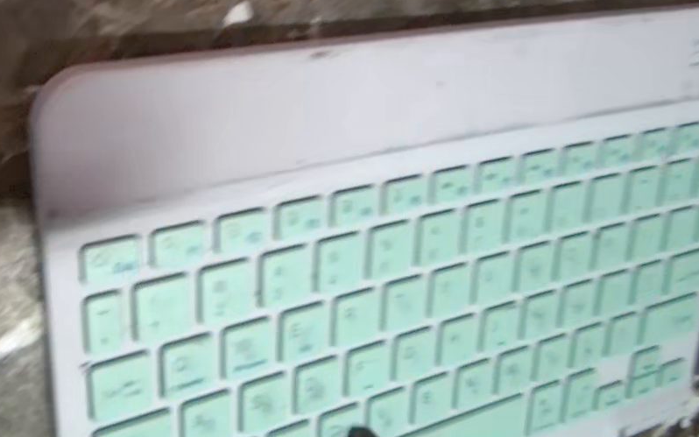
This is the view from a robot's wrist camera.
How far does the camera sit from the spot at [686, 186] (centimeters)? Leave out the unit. 25.9
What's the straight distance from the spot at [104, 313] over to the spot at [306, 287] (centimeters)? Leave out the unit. 5.8
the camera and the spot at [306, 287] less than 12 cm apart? no
